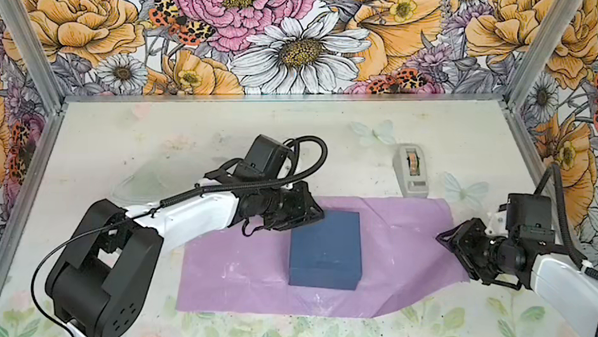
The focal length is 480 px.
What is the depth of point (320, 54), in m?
1.19
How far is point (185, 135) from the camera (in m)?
1.17
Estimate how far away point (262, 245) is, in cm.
97.1
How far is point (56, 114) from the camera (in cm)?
127.9
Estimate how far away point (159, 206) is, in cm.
57.8
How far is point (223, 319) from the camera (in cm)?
87.8
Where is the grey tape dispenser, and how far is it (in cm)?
(409, 158), 106.1 cm
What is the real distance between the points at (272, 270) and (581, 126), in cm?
72.7
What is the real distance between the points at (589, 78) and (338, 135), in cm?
53.9
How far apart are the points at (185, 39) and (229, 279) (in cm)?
56.8
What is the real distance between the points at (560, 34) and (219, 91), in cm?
82.9
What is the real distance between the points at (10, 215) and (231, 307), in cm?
55.4
